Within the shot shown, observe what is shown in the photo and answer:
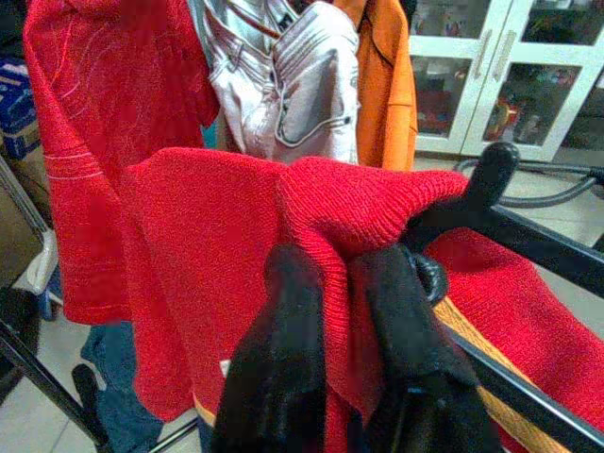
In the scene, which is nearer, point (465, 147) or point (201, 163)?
point (201, 163)

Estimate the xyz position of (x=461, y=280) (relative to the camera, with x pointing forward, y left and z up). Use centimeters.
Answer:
(11.8, -4.9, -1.6)

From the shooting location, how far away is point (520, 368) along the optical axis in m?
0.115

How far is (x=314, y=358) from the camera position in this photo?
0.063m

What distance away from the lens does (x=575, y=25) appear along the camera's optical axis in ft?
3.841

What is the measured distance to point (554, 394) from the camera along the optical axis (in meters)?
0.112

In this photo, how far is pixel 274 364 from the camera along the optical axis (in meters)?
0.060

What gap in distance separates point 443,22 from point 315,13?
41.49 inches

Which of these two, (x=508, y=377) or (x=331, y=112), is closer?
(x=508, y=377)

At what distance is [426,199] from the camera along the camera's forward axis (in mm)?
94

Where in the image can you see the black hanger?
[528, 235]

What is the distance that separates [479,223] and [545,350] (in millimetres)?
50

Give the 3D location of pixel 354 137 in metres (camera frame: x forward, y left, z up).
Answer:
(0.407, -0.054, 0.095)

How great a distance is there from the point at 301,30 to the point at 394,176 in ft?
1.088

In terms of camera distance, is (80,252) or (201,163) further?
(80,252)

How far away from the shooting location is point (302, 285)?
0.077 m

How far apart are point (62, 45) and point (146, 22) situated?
0.140 m

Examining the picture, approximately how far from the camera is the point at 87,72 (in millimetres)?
317
